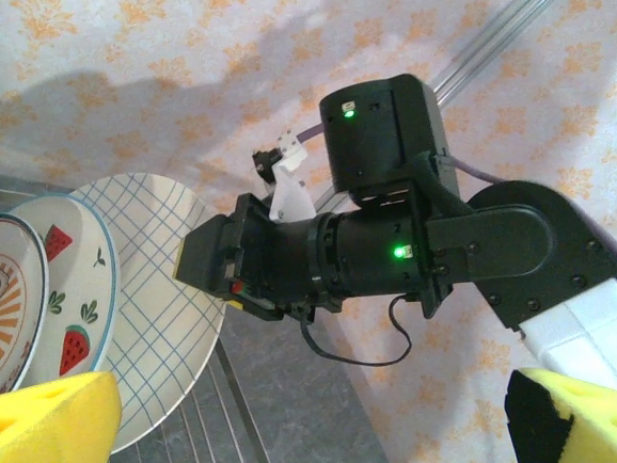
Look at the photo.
Is the point at <50, 276> more distant from the camera than 20 inches?
Answer: No
What's the camera's distance to the point at <396, 89>?
Answer: 9.2 inches
The point at <108, 192> is less than 10 inches from camera, true?
Answer: No
The point at <12, 281> from the point at <300, 200>, distance?
Answer: 8.7 inches
